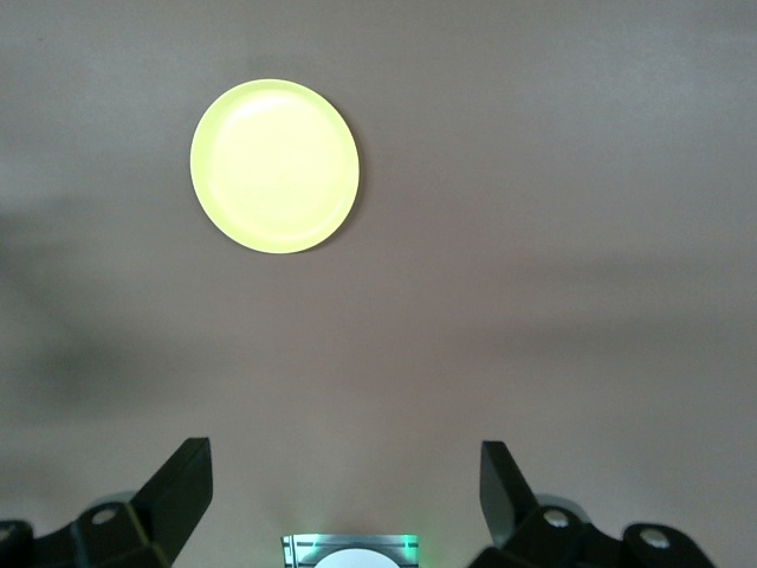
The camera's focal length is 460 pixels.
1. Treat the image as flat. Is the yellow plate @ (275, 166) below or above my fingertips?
Above.
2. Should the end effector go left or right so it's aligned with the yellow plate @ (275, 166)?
Left.
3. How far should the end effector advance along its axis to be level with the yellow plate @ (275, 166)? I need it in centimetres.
36.9 centimetres.
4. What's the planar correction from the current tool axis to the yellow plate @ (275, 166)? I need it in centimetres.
Left by 10.5 centimetres and up by 15.2 centimetres.
